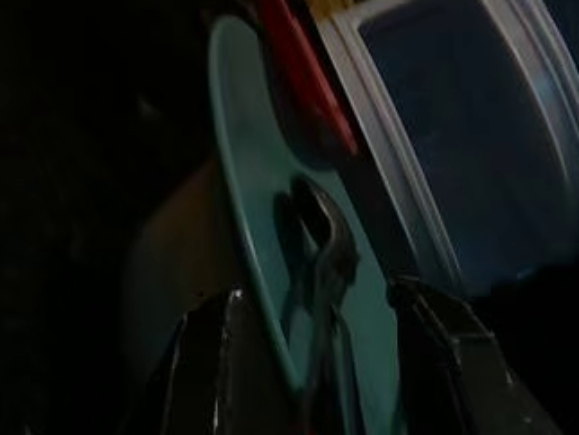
### For this image, determine the depth of the spoon seen at 315,250. In mm, please. A rough figure will do. Use a full sentence.
The z-distance from the camera to the spoon seen at 315,250 is 184 mm.

### What's the spatial distance between the surface at 511,428 and the spoon seen at 315,250 in mm? A rough figure will do. Use a full sentence.
Measured point to point, the surface at 511,428 and the spoon seen at 315,250 are 108 mm apart.

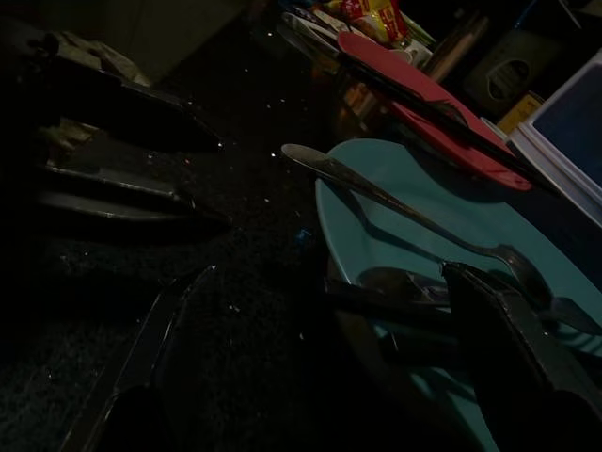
### For this image, determine the depth of the surface at 144,161. In mm, please. A rough figure will do. Use a full sentence.
The z-distance from the camera to the surface at 144,161 is 198 mm.

### What's the spatial distance between the surface at 547,379 and the surface at 375,89 in mm? A rough figure will do. Use a full sentence.
Measured point to point, the surface at 547,379 and the surface at 375,89 are 237 mm apart.

